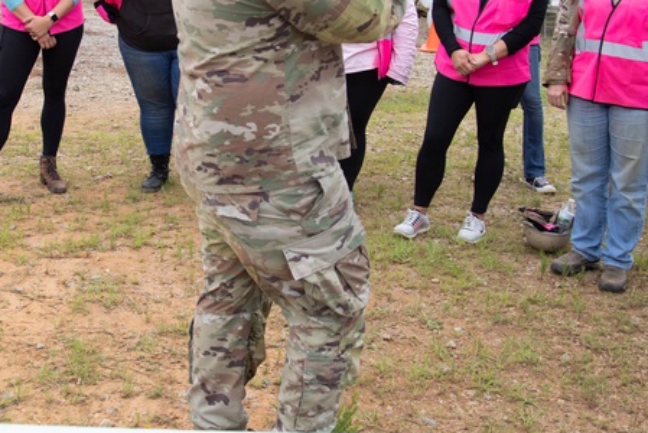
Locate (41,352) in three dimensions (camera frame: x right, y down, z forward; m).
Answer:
(-1.19, 0.57, 3.62)

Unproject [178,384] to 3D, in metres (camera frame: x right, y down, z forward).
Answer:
(-0.58, 0.66, 3.48)

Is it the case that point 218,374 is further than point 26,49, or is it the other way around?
point 26,49

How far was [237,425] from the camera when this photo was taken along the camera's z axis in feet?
8.25

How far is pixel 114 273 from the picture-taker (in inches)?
174

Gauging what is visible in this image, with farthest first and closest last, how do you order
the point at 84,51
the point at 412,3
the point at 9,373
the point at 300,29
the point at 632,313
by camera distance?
the point at 84,51 → the point at 632,313 → the point at 9,373 → the point at 412,3 → the point at 300,29

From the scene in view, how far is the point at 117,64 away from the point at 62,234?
5.39 metres

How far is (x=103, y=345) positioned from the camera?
147 inches

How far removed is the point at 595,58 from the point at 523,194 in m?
1.78

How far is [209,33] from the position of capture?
2.13m

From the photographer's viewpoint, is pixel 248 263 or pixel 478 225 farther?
pixel 478 225

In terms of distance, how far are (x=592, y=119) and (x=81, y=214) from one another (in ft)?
9.58

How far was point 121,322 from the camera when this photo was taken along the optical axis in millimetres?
3938

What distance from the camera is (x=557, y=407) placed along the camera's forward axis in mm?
3564

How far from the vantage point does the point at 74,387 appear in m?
3.38

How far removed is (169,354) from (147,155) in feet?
8.98

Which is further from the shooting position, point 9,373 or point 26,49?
point 26,49

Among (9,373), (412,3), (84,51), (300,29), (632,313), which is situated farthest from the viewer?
(84,51)

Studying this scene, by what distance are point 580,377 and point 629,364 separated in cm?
28

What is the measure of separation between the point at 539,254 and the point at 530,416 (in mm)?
1662

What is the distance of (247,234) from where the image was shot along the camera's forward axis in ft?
7.34

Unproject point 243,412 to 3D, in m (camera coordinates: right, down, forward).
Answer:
(-0.23, 0.55, 2.50)

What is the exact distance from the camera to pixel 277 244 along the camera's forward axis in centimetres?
223
